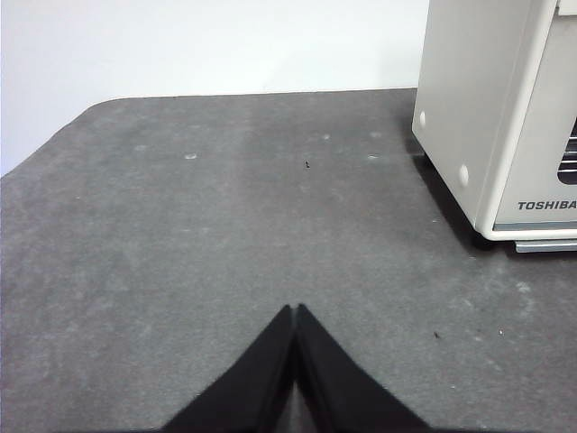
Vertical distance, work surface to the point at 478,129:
96 mm.
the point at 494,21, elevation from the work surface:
166 mm.
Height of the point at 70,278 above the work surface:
0 mm.
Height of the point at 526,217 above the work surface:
44 mm.
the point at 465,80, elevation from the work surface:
121 mm.
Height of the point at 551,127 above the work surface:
112 mm.
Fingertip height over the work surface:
119 mm.
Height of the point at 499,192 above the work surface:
65 mm.
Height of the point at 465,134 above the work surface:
85 mm.
